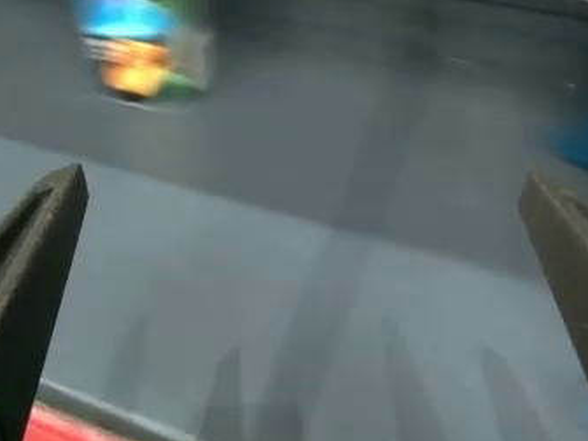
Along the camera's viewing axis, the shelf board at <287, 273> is 10.4 in out.
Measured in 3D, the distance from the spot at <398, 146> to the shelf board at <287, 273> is 4.4 in.
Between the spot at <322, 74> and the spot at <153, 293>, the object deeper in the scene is the spot at <322, 74>.
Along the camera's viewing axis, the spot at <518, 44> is 14.0 in out.
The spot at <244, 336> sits 9.6 in from the camera.
